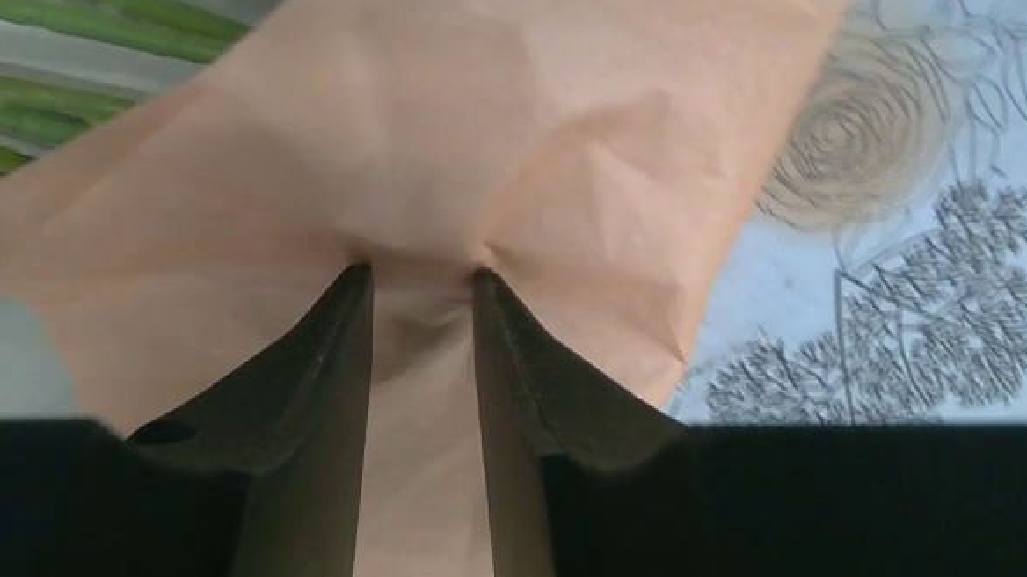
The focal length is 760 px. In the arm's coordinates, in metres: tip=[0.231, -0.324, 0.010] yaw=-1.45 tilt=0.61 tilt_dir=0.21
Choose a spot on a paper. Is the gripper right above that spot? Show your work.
Paper: pixel (503, 102)
Going straight down, the gripper lands at: (427, 284)
Offset right in the picture ≈ 0.014 m
Offset up in the picture ≈ 0.038 m
Picture right, in the arm's axes = (cos(yaw), sin(yaw)) = (cos(-1.45), sin(-1.45)) = (0.121, -0.993)
Picture up, in the arm's axes = (-sin(yaw), cos(yaw)) = (0.993, 0.121)
Move = offset right × picture right + offset up × picture up = 0.014 × (0.121, -0.993) + 0.038 × (0.993, 0.121) = (0.039, -0.009) m
Goal = tip + move = (0.231, -0.324) + (0.039, -0.009) = (0.270, -0.333) m
Distance to move = √(0.039² + (-0.009)²) = 0.040 m
Lined up (within 0.02 m)? 0.040 ≥ 0.02, so no
